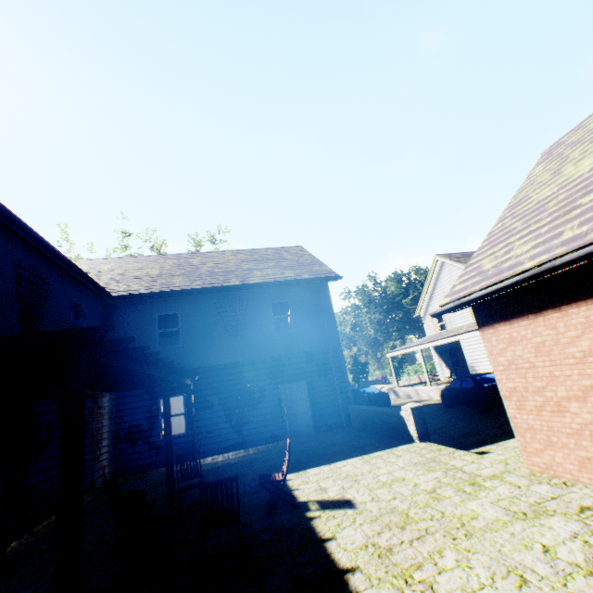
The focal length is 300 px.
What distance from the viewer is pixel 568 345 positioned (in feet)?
14.9

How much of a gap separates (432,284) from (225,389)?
23.9 m

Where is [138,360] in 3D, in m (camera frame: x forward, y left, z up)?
(5.57, 2.97, -1.21)

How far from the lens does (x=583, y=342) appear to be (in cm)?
435

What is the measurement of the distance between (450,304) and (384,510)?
4.02 m

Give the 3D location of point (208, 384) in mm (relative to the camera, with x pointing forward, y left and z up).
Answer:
(12453, 3716, -3716)

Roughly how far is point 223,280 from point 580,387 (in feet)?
41.9

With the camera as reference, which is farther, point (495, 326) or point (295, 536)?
point (495, 326)

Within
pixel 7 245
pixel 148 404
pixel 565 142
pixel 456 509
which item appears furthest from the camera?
pixel 148 404

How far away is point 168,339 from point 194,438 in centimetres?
1212

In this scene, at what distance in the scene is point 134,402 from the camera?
38.4ft

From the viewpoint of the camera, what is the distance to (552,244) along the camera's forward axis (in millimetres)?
4664

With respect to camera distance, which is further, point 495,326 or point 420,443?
point 420,443

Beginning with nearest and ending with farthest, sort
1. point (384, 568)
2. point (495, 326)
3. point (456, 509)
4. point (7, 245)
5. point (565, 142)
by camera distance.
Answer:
point (384, 568) → point (456, 509) → point (495, 326) → point (7, 245) → point (565, 142)

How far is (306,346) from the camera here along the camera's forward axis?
13.8 meters

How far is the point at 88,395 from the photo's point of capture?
10047mm

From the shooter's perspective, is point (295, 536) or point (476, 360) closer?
point (295, 536)

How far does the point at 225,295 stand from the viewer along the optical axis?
45.2ft

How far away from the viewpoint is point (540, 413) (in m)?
5.06

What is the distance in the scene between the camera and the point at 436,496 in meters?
4.96

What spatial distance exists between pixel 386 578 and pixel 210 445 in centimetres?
1003

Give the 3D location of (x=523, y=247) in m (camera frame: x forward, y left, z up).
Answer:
(5.44, -4.15, 0.89)

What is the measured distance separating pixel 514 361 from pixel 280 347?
31.1 ft
